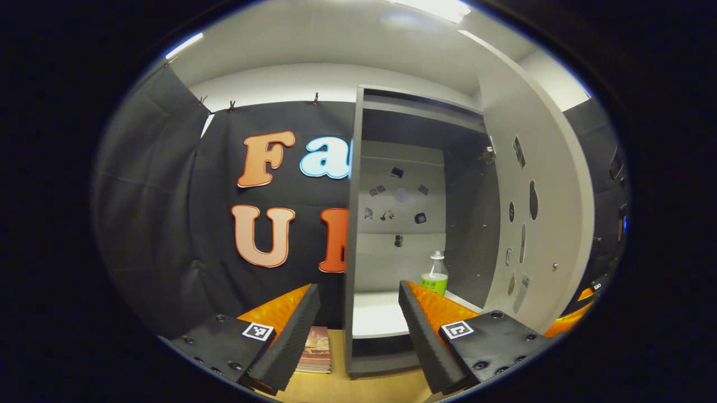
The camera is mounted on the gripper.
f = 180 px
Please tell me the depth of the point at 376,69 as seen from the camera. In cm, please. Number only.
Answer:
139.0
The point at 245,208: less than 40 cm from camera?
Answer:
No
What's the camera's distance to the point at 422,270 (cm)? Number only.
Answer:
56.4
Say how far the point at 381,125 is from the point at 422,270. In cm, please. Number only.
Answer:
56.0
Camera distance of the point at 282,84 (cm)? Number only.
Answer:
112.0
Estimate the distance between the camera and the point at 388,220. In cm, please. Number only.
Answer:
60.3
